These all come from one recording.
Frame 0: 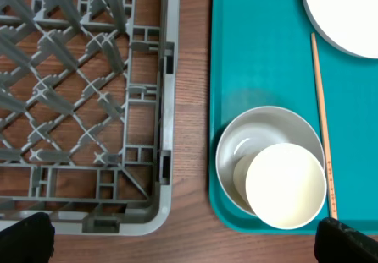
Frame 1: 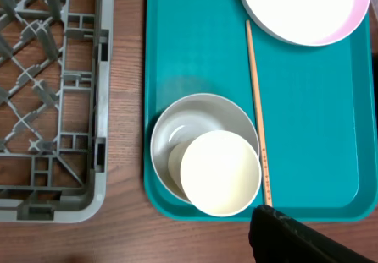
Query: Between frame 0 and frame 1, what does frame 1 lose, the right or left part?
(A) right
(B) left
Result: B
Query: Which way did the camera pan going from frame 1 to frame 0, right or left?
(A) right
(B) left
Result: B
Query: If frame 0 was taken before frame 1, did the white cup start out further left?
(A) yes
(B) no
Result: B
